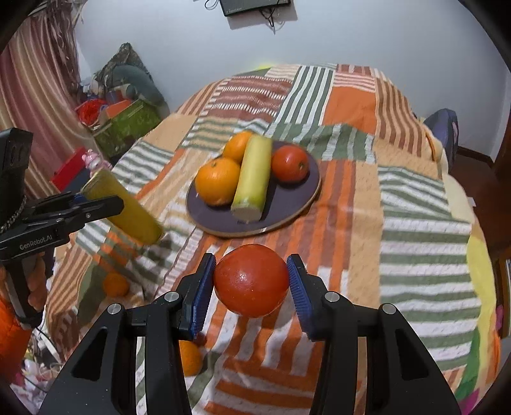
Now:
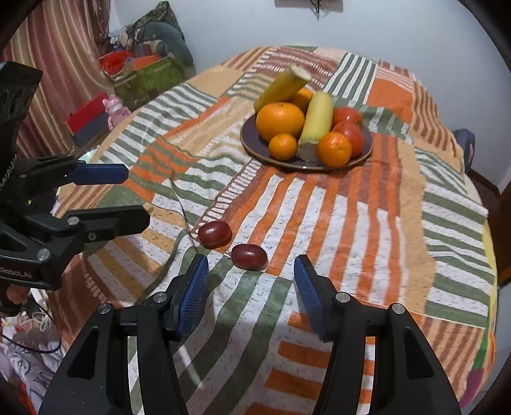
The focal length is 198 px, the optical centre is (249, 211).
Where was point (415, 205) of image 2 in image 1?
[370, 249]
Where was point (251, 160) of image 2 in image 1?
[194, 229]
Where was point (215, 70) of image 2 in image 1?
[170, 119]
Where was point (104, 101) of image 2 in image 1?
[83, 156]
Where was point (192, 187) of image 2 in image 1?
[148, 263]
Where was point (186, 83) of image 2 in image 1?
[143, 142]
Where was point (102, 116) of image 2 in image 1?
[84, 172]
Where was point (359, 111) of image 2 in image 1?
[313, 136]
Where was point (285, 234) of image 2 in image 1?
[217, 311]
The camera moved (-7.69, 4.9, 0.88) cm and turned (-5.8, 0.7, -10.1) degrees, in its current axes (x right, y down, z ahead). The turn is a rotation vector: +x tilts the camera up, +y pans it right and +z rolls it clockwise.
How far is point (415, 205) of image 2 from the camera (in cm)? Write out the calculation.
In image 1: (370, 249)
Lens distortion: too large to triangulate
Estimated depth ~ 17.0 cm
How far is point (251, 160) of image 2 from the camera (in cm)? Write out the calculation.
In image 1: (194, 229)
Lens distortion: small
Without the rotation = (194, 229) rotated by (5.8, -0.7, 10.1) degrees = (191, 199)
Parallax in x = 191 - 251 = -60 px
Pixels from centre = 191 - 249 = -58 px
Depth = (focal length * move right - pixels from centre * move ahead) / parallax = (198 * (-7.69) - (-58) * 0.88) / (-60) = (-1522.62 - (-51.04)) / (-60) = -1471.58 / (-60) = 24.5 cm
